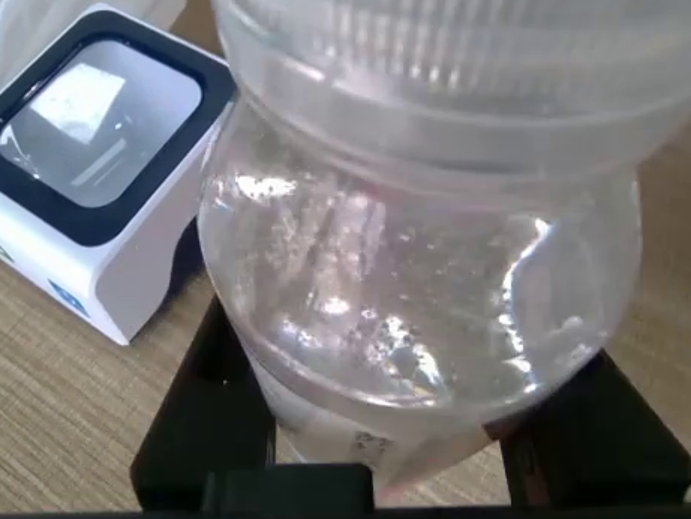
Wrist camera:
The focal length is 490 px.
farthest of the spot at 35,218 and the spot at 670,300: The spot at 670,300.
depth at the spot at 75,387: 19.7 cm.
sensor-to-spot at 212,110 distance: 19.5 cm.
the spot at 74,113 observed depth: 19.0 cm.
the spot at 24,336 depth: 20.6 cm.
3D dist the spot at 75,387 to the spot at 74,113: 11.1 cm.
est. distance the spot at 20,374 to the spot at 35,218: 7.2 cm.
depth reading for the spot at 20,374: 19.8 cm.
